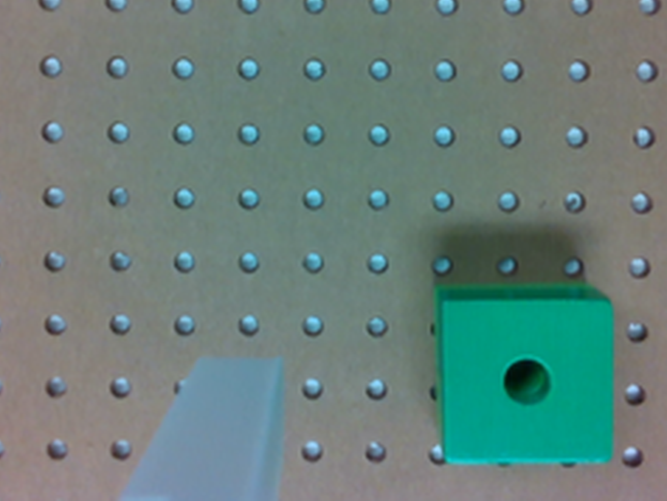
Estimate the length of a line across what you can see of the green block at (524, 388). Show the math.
Physical size: about 1.0 cm
Edges: (524, 285), (524, 463)
Size in the image = 463 - 285 = 178 px
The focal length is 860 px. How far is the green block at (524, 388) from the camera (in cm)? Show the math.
Distance = focal length * physical size / size in the image = 860 * 1.0 / 178 = 4.8 cm
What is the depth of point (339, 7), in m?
0.331
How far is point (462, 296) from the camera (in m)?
0.061
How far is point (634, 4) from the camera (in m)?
0.329
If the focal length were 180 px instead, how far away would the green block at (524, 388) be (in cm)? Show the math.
Distance = focal length * physical size / size in the image = 180 * 1.0 / 178 = 1.0 cm
